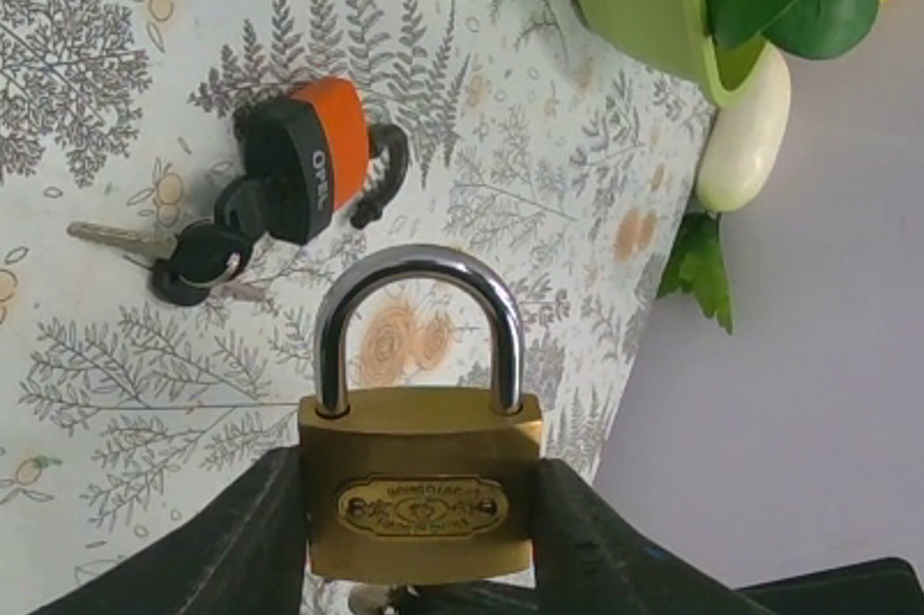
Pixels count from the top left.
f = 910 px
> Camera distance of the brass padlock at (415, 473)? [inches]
5.4 in
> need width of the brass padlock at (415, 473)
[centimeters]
3.7 cm
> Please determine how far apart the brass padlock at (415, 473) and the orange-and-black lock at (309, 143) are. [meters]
0.177 m
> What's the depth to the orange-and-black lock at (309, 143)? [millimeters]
287 mm
